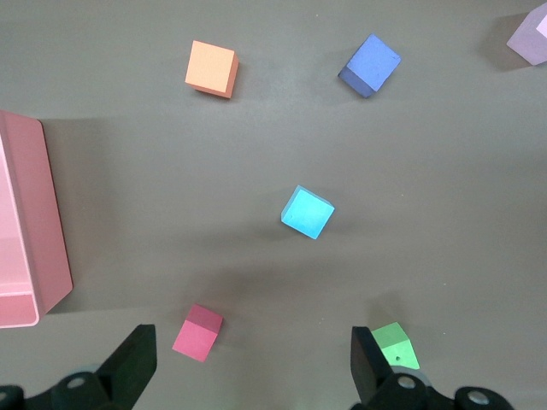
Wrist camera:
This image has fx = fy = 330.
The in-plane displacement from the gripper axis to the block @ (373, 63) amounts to 15.0 cm right and 24.3 cm up.
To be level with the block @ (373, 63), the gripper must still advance 33.4 cm.
